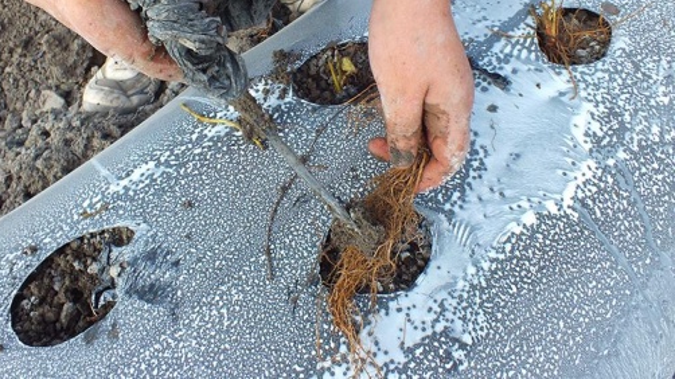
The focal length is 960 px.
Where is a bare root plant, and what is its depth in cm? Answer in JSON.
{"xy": [371, 247], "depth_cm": 74.2}
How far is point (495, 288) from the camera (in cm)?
74.8
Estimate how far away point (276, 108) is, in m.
0.840
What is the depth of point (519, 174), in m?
0.792
